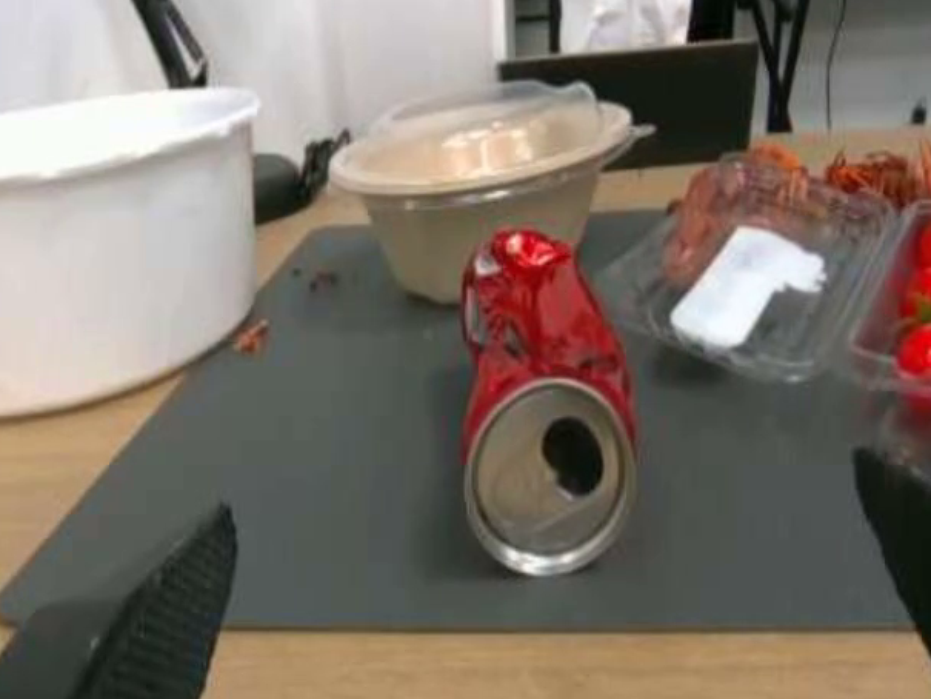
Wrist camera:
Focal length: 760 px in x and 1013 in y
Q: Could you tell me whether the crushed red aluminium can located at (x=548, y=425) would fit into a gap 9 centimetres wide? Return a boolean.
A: true
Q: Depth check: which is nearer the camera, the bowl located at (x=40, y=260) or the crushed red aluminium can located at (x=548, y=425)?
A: the crushed red aluminium can
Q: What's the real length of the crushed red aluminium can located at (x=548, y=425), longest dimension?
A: ~13.2 centimetres
